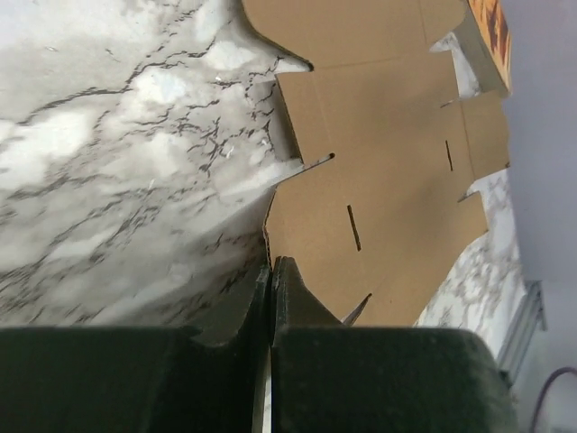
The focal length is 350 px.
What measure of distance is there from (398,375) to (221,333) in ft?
0.16

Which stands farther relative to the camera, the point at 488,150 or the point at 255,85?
the point at 488,150

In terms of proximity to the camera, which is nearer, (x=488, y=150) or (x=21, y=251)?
(x=21, y=251)

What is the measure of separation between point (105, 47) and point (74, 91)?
0.067 feet

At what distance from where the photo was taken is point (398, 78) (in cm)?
26.7

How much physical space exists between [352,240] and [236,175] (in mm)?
91

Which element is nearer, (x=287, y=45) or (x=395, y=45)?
(x=287, y=45)

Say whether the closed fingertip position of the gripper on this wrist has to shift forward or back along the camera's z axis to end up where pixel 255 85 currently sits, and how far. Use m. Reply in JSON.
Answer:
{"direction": "forward", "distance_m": 0.020}

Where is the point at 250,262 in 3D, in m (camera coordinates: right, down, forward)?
(-0.019, 0.019, 0.163)

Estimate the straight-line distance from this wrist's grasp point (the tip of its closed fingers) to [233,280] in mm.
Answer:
21

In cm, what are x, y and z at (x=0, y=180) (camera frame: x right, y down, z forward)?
(-8.3, -1.2, 10.0)

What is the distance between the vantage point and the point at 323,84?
0.20 metres

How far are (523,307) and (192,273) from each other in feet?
1.79

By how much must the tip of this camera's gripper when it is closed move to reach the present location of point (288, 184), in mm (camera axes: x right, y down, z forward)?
(5, -37, 30)

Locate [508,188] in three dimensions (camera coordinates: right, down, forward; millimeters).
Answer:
(305, -46, 494)

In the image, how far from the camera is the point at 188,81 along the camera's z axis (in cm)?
14.4

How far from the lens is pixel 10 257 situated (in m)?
0.10

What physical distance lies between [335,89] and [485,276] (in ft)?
1.02

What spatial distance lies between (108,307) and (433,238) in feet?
0.84

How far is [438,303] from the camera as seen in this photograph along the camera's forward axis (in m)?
0.31

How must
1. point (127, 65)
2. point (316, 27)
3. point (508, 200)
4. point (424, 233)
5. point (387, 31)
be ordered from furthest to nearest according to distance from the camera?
point (508, 200)
point (424, 233)
point (387, 31)
point (316, 27)
point (127, 65)

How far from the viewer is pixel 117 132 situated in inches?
4.86

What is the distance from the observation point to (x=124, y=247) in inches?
4.86

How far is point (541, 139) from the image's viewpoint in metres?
0.48

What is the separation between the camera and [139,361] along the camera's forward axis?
0.103 feet

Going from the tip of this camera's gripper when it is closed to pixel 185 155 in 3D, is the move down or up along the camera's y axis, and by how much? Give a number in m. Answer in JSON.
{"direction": "up", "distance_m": 0.045}

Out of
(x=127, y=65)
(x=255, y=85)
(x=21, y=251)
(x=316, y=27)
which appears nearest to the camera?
(x=21, y=251)
